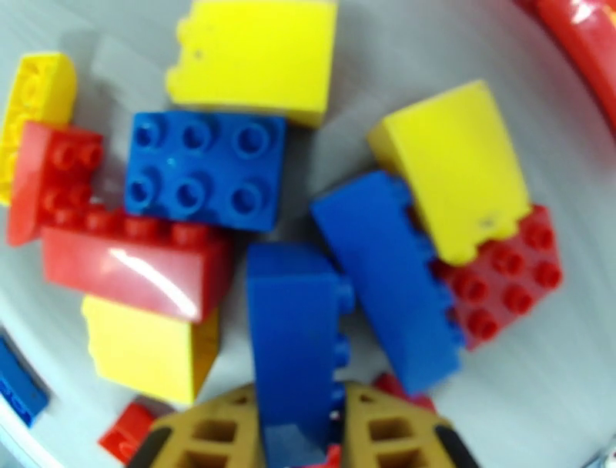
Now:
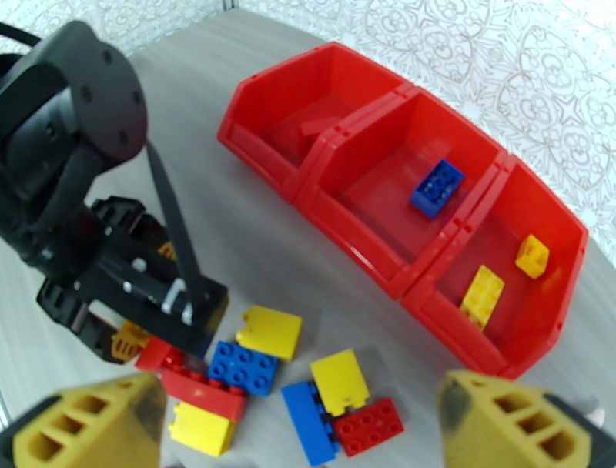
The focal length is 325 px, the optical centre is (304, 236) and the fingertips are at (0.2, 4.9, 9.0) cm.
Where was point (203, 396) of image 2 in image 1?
[119, 269]
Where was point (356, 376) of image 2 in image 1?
[502, 154]
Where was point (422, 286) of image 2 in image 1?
out of view
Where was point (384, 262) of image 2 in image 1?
out of view
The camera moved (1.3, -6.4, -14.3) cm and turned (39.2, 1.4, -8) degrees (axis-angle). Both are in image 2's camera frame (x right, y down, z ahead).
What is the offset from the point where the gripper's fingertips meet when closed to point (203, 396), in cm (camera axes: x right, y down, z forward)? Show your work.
In image 1: (119, 269)
Lens distortion: small
Without the rotation = (119, 269) rotated by (-39.2, -1.4, 8) degrees = (15, 518)
Parallax in x = 15 − 203 = -188 px
Pixels from centre = 15 − 304 = -289 px
Depth = (focal length × move right − pixels from centre × move ahead) ÷ parallax = (325 × 1.3 − (-289) × (-14.3)) ÷ (-188) = (422.5 − 4132.7) ÷ (-188) = -3710.2 ÷ (-188) = 19.7 cm
Right of the camera ≈ -7.1 cm
Down from the camera ≈ 11.2 cm
From the fingertips = (right, down, depth) − fingertips = (-7.1, 11.2, 19.7) − (0.2, 4.9, 9.0) = (-7.3, 6.3, 10.7) cm
Between the fingers? no
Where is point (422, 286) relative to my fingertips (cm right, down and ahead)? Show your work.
In image 1: out of view, so can't triangulate
Depth by eye ≈ 22.5 cm
Right of the camera ≈ 8.7 cm
Down from the camera ≈ 3.7 cm
From the fingertips = (right, down, depth) − fingertips = (8.7, 3.7, 22.5) − (0.2, 4.9, 9.0) = (8.5, -1.2, 13.5) cm
Between the fingers? no
